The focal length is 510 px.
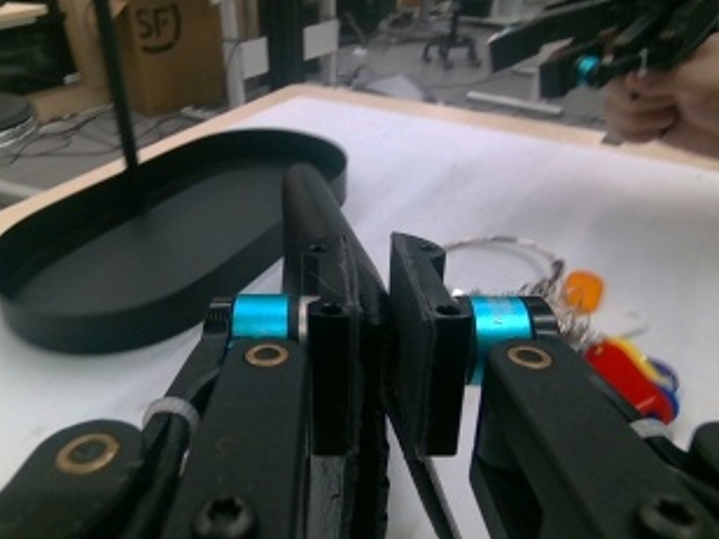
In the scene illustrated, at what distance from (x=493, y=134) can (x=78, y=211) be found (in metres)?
0.426

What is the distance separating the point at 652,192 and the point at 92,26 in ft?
9.068

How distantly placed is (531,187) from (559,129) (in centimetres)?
22.5

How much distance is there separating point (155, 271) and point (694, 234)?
40.0 centimetres

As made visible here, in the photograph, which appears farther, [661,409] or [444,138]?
[444,138]

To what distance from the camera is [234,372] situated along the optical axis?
0.067 metres

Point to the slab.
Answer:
[311,222]

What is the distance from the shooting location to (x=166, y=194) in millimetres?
423

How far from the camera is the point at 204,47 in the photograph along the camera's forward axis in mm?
2526

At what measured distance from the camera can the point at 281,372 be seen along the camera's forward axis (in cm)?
6.8

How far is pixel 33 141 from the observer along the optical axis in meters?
2.211

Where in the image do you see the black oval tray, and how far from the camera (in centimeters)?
(145, 243), 36.4 centimeters

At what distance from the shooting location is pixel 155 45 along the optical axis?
2.348 m

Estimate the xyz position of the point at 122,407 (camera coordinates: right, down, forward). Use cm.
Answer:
(-11.7, 6.8, 24.1)

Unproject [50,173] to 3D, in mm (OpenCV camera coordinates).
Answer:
(-1242, -384, 1945)

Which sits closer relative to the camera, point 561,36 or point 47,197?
point 561,36

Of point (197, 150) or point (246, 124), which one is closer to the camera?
point (197, 150)

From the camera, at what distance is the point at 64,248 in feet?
1.150

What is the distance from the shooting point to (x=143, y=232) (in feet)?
1.230
